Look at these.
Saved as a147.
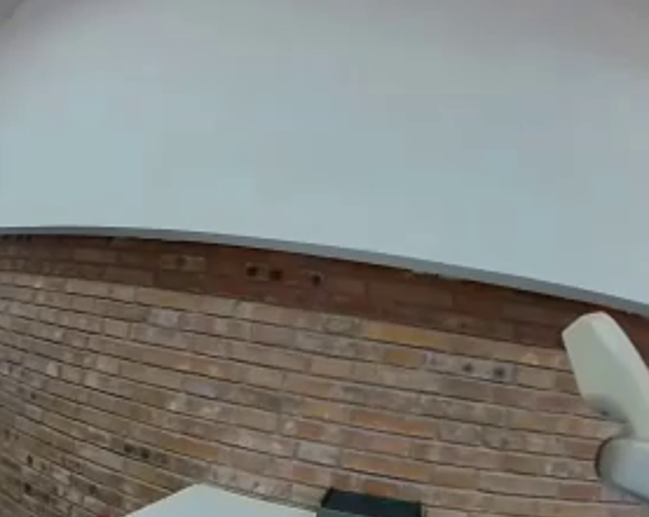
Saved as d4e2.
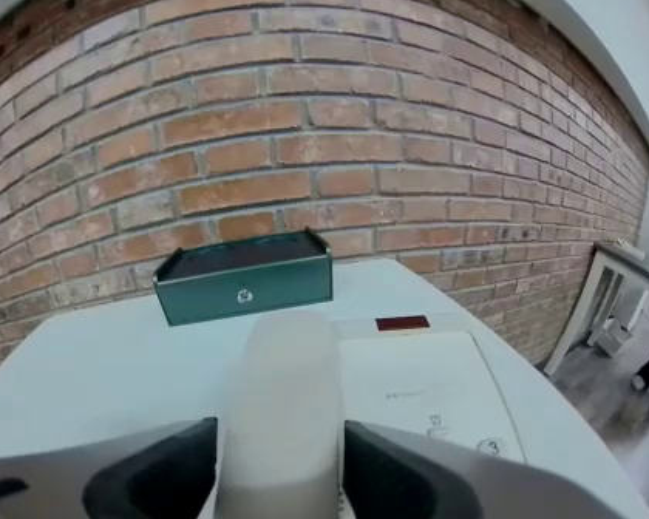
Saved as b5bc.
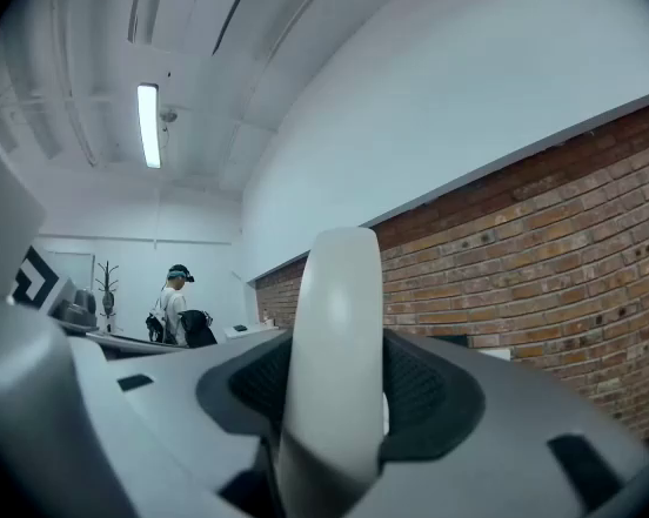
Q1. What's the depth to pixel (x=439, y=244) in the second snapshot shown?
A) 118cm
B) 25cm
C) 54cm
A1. C) 54cm

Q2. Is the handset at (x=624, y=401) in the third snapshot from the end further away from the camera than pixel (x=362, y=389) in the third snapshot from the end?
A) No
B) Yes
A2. A) No

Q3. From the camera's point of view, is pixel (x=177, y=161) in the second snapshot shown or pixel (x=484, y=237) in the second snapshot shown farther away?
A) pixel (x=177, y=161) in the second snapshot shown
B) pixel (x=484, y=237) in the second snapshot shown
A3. B) pixel (x=484, y=237) in the second snapshot shown

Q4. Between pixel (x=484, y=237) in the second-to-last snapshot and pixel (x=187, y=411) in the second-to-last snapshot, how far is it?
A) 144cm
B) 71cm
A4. B) 71cm

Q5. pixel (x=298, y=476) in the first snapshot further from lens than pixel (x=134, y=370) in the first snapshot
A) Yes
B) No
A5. B) No

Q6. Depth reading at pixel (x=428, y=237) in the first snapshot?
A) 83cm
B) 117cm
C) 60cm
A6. A) 83cm

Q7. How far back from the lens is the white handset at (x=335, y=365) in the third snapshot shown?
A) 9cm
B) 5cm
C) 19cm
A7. A) 9cm

